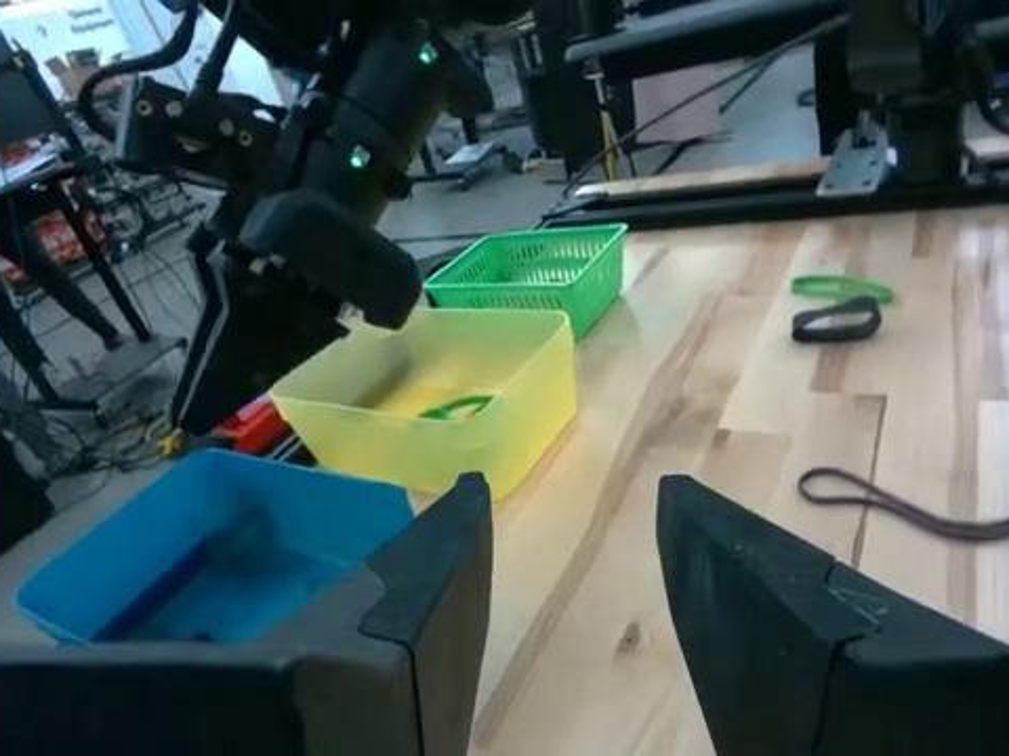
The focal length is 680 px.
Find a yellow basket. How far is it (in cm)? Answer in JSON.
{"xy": [385, 379], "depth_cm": 54.7}
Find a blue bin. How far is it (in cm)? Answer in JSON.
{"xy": [202, 563], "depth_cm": 41.9}
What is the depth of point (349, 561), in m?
0.386
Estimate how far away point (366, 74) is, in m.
0.295
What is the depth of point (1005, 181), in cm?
53.8
